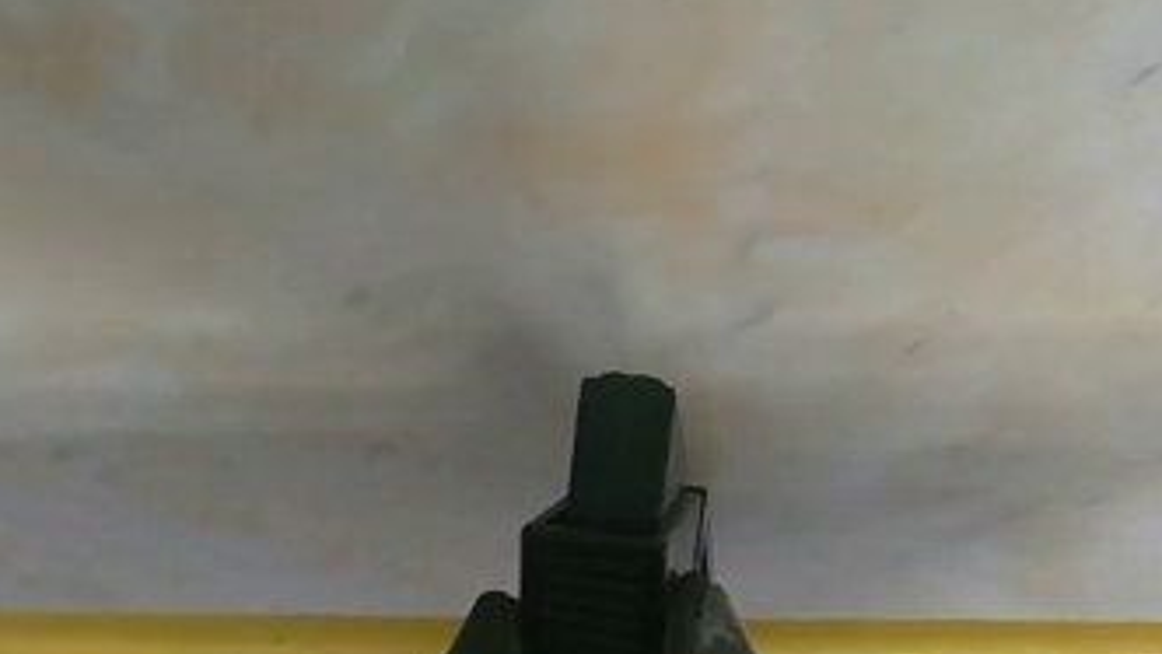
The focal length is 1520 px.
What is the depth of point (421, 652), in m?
0.153
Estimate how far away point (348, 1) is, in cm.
11.6
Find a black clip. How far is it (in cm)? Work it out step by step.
Pixel: (603, 550)
Edge pixels: (523, 589), (666, 589)
Size in pixels = 666 - 523 = 143 px
Real size ≈ 1.3 cm
Distance = focal length · real size / size in pixels = 1520 · 1.3 / 143 = 13.8 cm
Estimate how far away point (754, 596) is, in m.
0.222
